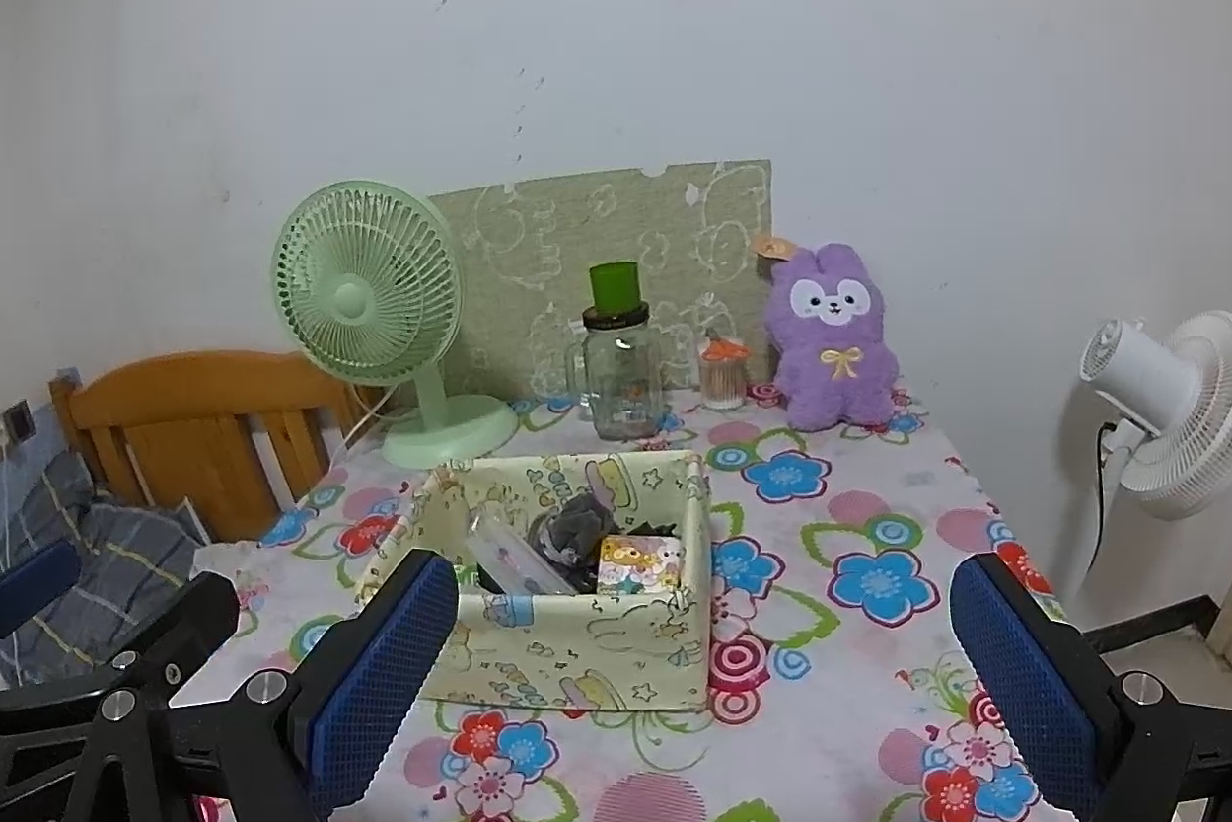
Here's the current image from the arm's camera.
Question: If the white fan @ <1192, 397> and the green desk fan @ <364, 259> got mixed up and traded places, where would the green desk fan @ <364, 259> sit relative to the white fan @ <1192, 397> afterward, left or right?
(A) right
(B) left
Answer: A

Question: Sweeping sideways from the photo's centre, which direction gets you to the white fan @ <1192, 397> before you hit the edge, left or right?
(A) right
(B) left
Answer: A

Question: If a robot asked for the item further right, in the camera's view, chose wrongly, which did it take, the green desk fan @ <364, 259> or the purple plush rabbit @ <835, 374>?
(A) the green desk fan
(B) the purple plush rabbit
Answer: A

